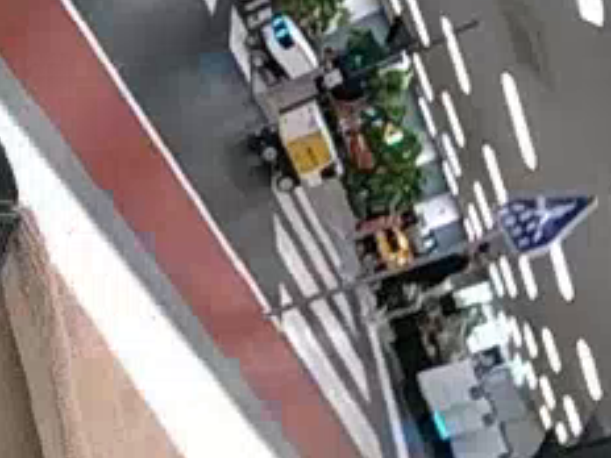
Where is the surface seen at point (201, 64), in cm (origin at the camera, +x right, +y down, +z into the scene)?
(-91.6, -144.7, 488.5)

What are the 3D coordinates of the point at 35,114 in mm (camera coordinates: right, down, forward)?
(-1020, -434, 2012)

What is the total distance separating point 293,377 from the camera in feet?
12.848

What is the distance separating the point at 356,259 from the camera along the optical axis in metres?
8.659

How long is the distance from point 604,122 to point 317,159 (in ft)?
7.658

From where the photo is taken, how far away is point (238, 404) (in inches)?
112.04

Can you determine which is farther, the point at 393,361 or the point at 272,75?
the point at 393,361

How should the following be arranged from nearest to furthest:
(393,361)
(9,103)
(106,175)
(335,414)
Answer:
(9,103) < (106,175) < (335,414) < (393,361)

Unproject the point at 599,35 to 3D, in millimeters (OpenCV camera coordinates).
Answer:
(1985, -1338, 4241)

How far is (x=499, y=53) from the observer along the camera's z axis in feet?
22.413

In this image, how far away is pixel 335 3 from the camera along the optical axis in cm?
898.1

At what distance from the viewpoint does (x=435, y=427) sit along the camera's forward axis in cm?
869.6

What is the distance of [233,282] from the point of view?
136.86 inches

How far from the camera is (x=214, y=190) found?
12.630 feet

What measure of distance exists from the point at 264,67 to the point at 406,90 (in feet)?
19.324

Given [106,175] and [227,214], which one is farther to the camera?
[227,214]

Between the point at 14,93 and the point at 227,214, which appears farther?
the point at 227,214

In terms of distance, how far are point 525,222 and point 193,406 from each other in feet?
10.147

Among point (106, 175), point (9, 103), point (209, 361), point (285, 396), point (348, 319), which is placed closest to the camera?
point (9, 103)

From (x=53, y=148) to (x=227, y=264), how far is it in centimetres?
161.7

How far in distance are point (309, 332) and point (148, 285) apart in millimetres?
2550

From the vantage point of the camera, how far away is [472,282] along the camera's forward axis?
1105.2cm

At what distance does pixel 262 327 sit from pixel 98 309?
3214mm
